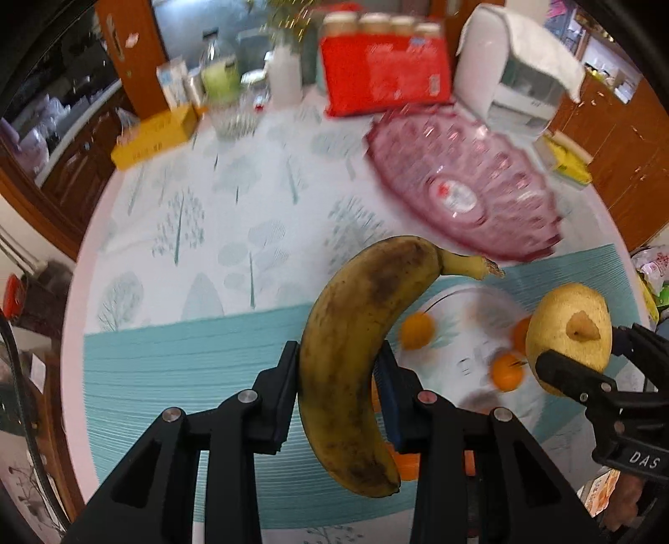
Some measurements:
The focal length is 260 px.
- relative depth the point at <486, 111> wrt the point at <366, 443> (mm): 290
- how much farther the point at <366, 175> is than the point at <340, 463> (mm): 239
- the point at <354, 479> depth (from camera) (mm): 90
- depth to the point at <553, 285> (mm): 265
